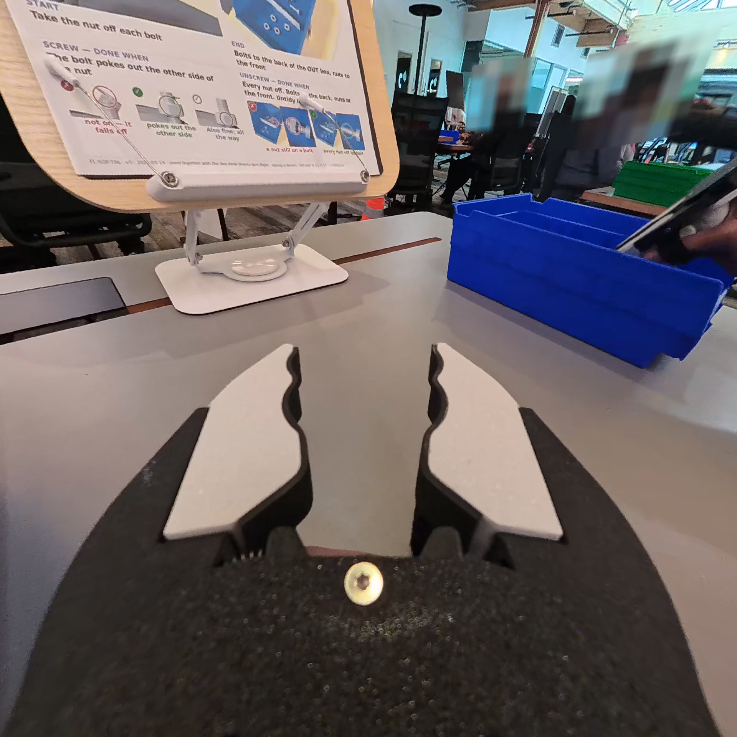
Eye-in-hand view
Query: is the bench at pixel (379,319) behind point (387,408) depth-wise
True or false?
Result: true
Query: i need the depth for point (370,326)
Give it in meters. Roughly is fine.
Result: 0.35 m
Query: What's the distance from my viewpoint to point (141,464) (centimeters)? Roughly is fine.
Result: 20 cm
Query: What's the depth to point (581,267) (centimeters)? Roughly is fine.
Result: 32 cm
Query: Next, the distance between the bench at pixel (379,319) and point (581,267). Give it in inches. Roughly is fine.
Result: 9 in
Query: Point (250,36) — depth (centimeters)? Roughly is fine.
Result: 28 cm
